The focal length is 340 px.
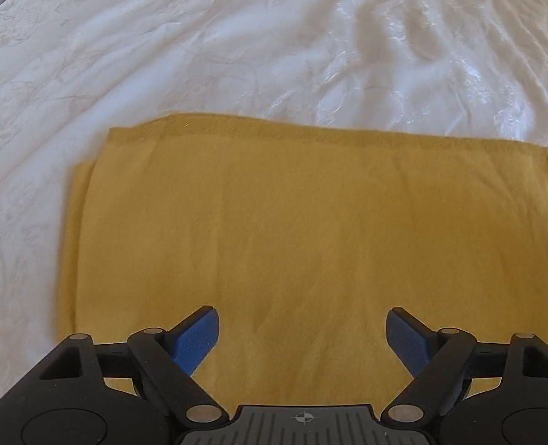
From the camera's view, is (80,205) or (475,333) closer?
(475,333)

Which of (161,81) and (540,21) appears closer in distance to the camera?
(161,81)

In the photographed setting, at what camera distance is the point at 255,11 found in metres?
0.39

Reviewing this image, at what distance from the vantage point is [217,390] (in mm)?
174

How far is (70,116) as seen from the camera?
0.920 feet

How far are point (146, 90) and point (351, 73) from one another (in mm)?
203

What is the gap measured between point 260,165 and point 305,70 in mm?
137

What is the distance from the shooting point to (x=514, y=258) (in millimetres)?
215

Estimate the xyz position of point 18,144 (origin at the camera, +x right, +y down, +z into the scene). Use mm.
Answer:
(-257, -79, 264)

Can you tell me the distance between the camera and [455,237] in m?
0.22

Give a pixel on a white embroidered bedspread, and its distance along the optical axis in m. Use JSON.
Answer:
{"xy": [307, 43], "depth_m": 0.348}

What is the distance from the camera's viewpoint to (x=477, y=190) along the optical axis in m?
0.24

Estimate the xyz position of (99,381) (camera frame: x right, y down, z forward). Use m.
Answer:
(-0.042, 0.037, 0.067)

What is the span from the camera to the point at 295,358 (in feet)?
0.61

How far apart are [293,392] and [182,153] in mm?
181

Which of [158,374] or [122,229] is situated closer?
[158,374]

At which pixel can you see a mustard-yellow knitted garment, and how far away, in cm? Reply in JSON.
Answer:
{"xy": [317, 241], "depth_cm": 22.0}

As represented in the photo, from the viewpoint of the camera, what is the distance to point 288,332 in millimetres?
192

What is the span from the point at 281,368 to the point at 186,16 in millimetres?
419
